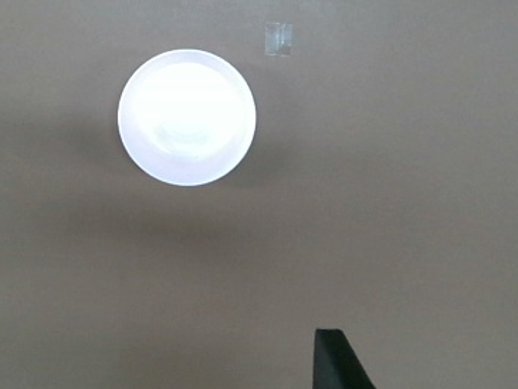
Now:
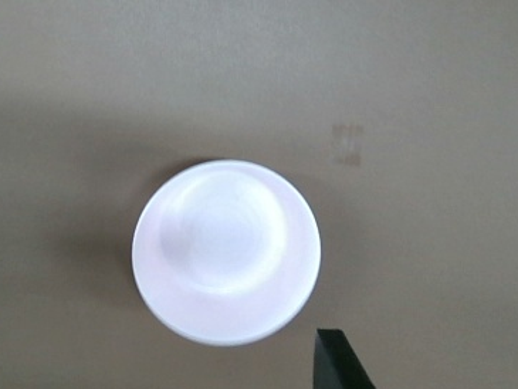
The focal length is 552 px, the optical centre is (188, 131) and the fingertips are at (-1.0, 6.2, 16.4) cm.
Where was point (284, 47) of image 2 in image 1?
out of view
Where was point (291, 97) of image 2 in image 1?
[232, 3]
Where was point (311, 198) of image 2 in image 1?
[251, 79]
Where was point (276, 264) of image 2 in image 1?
[227, 132]
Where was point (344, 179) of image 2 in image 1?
[278, 66]
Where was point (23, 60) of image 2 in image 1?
out of view
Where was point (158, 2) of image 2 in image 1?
out of view
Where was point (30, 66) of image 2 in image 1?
out of view
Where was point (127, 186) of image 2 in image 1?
[112, 92]
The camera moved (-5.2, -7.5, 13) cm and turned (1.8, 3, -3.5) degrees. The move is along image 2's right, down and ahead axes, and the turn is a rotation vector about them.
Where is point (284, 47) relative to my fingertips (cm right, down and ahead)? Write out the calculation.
In image 1: out of view, so can't triangulate
Depth by eye ≈ 38.1 cm
Right of the camera = (x - centre x) * depth / focal length = (284 - 188) * 38.1 / 552 = 6.6 cm
Down from the camera = (y - centre y) * depth / focal length = (47 - 131) * 38.1 / 552 = -5.8 cm
Offset = (right, down, depth) - fingertips = (6.6, -5.8, 38.1) - (-1.0, 6.2, 16.4) = (7.6, -12.0, 21.7) cm
Between the fingers? no
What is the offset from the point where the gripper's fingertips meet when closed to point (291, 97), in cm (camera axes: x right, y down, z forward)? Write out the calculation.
In image 1: (232, 3)
Lens distortion: small
With the camera's turn undone = (232, 3) rotated by (-1.8, -3, 3.5) degrees = (210, 24)
Shift in x = 210 - 291 = -81 px
Pixels from centre = 210 - 188 = 22 px
Depth = (focal length * move right - pixels from centre * move ahead) / shift = (552 * (-5.2) - 22 * 13) / (-81) = (-2870.4 - 286) / (-81) = -3156.4 / (-81) = 39.0 cm
Right of the camera = (x - centre x) * depth / focal length = (291 - 188) * 39.0 / 552 = 7.3 cm
Down from the camera = (y - centre y) * depth / focal length = (97 - 131) * 39.0 / 552 = -2.4 cm
Offset = (right, down, depth) - fingertips = (7.3, -2.4, 39.0) - (-1.0, 6.2, 16.4) = (8.3, -8.6, 22.6) cm
Between the fingers? no
